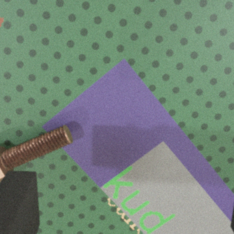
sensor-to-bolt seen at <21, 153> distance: 15.0 cm
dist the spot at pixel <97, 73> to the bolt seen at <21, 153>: 5.2 cm
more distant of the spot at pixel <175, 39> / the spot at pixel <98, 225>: the spot at pixel <98, 225>
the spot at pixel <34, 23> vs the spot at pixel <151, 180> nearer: the spot at pixel <34, 23>
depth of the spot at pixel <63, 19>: 14.3 cm
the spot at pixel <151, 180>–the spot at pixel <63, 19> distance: 9.3 cm
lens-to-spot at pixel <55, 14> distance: 14.2 cm
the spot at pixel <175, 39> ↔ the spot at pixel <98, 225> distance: 10.7 cm
